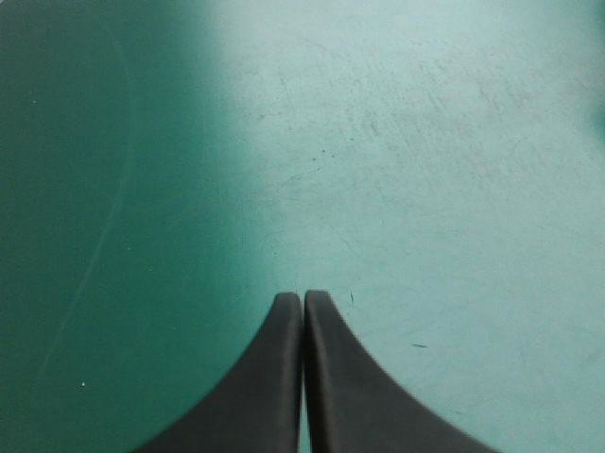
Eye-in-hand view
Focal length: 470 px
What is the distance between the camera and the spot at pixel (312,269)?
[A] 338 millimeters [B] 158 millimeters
[A] 338 millimeters

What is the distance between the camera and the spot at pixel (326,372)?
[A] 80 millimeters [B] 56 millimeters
[A] 80 millimeters

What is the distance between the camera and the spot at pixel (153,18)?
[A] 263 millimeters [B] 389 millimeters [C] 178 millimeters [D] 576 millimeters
[D] 576 millimeters

